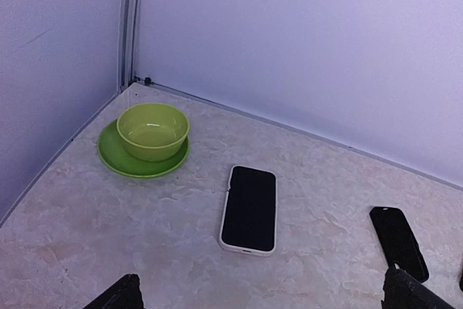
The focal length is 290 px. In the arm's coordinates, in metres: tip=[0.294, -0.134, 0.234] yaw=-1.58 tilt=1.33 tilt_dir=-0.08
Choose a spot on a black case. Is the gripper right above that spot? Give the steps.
Black case: pixel (399, 244)
Going straight down, the gripper lands: below the picture
Offset right in the picture ≈ 0.305 m
Offset up in the picture ≈ 0.178 m
Picture right, in the arm's axes = (cos(yaw), sin(yaw)) = (cos(-1.58), sin(-1.58)) = (-0.009, -1.000)
Picture up, in the arm's axes = (-sin(yaw), cos(yaw)) = (1.000, -0.009)
Move = offset right × picture right + offset up × picture up = 0.305 × (-0.009, -1.000) + 0.178 × (1.000, -0.009) = (0.175, -0.307) m
New position = tip + move = (0.294, -0.134) + (0.175, -0.307) = (0.469, -0.441) m
Length of the move = √(0.175² + (-0.307)²) = 0.353 m
Lined up (within 0.02 m)? 0.353 ≥ 0.02, so no
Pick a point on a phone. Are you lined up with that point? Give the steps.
Phone: pixel (248, 224)
Going straight down, the gripper lands: below the picture
Offset right in the picture ≈ 0.046 m
Offset up in the picture ≈ 0.183 m
Picture right, in the arm's axes = (cos(yaw), sin(yaw)) = (cos(-1.58), sin(-1.58)) = (-0.009, -1.000)
Picture up, in the arm's axes = (-sin(yaw), cos(yaw)) = (1.000, -0.009)
Move = offset right × picture right + offset up × picture up = 0.046 × (-0.009, -1.000) + 0.183 × (1.000, -0.009) = (0.183, -0.048) m
New position = tip + move = (0.294, -0.134) + (0.183, -0.048) = (0.477, -0.182) m
Length of the move = √(0.183² + (-0.048)²) = 0.189 m
Lined up (within 0.02 m)? 0.189 ≥ 0.02, so no
